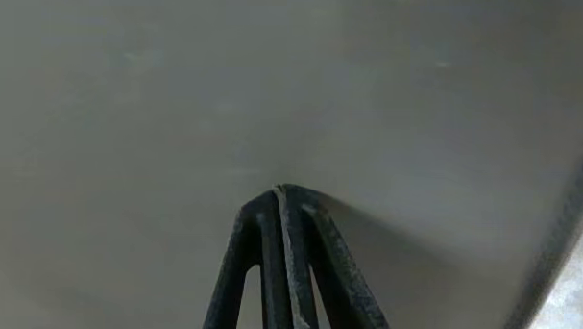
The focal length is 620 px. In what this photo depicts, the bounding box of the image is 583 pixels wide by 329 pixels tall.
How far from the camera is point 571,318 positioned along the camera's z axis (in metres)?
0.82

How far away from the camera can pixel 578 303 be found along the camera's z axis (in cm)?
83.7

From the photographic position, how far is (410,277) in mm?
134

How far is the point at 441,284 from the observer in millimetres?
138

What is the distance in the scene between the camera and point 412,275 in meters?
0.13
